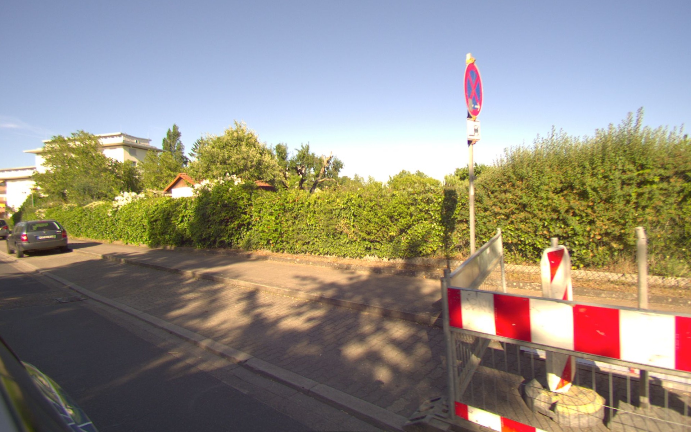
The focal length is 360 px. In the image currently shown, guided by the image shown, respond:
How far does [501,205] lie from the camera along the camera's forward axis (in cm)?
601

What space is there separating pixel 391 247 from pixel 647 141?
4.37 m

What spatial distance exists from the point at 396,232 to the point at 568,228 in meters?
2.95

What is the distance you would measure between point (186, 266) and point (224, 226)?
1.86m

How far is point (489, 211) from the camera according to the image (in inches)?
244

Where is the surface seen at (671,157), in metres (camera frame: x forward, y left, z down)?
(4.67, -4.31, -0.73)

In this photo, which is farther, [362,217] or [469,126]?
[362,217]

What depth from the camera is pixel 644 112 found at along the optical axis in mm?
4793

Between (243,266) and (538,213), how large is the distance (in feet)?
21.4

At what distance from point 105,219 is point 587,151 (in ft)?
64.9

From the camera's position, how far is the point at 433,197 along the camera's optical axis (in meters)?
6.74

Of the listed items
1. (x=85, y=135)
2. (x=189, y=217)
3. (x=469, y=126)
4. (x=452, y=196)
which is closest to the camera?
(x=469, y=126)

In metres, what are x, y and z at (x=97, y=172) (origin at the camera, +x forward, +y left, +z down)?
(53.73, 36.28, -6.15)

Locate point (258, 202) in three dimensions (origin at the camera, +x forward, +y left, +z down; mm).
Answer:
(10233, 2330, -344)

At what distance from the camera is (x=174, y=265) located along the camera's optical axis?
9.77 m

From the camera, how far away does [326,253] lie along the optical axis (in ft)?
28.4

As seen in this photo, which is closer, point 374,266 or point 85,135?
point 374,266

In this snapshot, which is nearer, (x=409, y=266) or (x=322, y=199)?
(x=409, y=266)

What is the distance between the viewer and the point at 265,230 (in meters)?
10.0

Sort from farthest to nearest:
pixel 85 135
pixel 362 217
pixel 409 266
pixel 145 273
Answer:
pixel 85 135
pixel 145 273
pixel 362 217
pixel 409 266

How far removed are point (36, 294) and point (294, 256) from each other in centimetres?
566

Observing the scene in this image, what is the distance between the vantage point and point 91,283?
871 centimetres

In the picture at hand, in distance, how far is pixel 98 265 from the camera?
1161 cm
